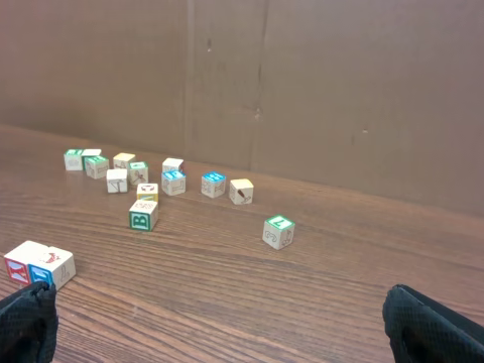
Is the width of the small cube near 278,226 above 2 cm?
yep
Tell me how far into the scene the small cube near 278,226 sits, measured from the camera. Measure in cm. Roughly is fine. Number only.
42
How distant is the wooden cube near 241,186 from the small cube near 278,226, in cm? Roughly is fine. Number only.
12
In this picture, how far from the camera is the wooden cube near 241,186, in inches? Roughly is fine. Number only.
21
